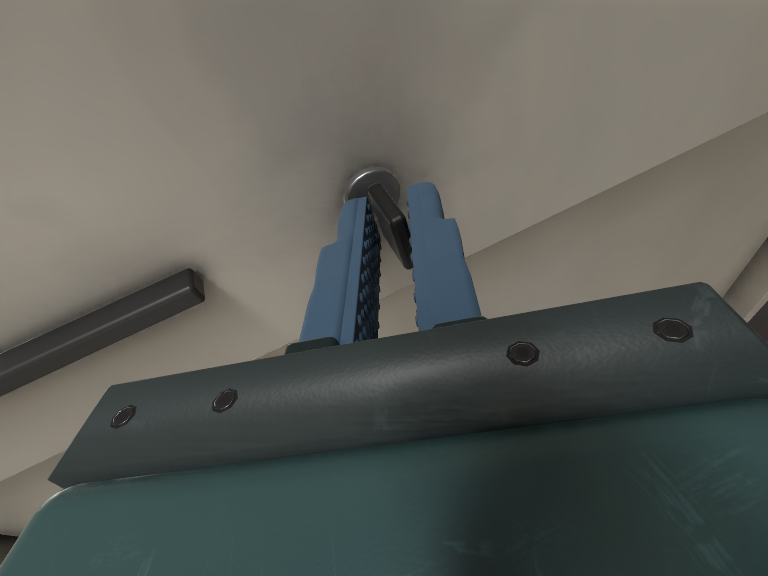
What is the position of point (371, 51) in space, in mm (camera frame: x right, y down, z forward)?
(-4, -74, 121)

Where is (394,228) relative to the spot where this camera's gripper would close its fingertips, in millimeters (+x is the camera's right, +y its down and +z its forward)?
(0, 9, -23)

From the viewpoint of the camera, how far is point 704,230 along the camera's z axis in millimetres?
365

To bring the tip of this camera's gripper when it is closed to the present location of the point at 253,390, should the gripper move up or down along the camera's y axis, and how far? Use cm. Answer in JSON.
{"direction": "down", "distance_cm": 4.7}

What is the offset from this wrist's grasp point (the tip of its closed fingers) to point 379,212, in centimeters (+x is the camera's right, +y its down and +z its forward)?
(-0.5, 0.2, -1.5)

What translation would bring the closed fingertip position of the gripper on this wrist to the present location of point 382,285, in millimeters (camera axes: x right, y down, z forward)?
(-4, 27, 49)

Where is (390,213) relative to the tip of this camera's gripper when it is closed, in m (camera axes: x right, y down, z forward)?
(-0.001, 0.004, -0.023)

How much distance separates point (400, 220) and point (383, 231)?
1.00 inches

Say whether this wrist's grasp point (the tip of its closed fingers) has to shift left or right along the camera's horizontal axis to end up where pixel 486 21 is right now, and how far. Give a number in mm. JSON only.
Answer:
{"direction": "right", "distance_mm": 30}

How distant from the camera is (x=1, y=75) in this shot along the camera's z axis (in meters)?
0.094

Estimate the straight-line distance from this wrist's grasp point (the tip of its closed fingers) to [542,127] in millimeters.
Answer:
79

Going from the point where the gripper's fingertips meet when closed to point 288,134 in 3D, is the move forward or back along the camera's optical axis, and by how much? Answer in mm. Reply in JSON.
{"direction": "back", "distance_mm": 21}

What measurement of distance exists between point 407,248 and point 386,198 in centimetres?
1.9

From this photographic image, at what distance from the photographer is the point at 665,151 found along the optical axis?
0.212 meters

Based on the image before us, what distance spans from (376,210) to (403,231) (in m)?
0.017

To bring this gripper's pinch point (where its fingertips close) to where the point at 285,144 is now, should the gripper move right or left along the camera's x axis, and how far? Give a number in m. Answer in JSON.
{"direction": "left", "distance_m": 0.037}

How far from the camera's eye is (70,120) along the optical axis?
0.344 ft

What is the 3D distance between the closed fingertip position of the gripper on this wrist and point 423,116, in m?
0.037

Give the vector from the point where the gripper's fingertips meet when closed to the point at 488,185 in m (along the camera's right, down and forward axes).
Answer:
(0.045, -0.019, 0.029)

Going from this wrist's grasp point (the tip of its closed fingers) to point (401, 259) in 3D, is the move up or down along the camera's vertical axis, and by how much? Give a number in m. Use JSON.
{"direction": "down", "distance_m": 0.018}
